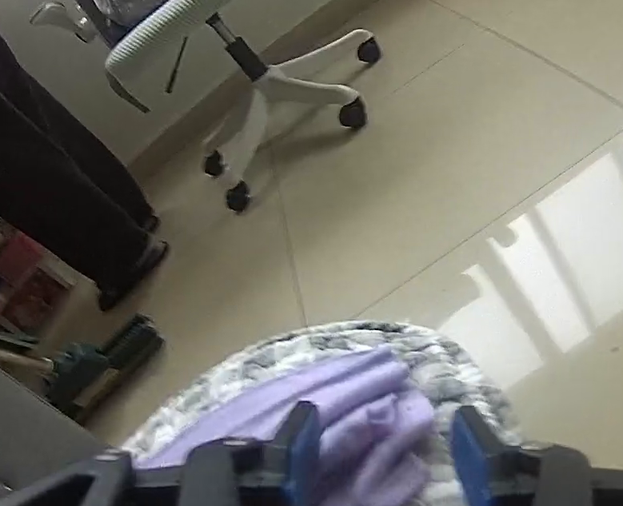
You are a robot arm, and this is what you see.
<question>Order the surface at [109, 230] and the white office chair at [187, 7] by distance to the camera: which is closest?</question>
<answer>white office chair at [187, 7]</answer>
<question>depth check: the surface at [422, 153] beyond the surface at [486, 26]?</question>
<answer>No.</answer>
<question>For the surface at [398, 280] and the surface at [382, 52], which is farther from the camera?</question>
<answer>surface at [382, 52]</answer>
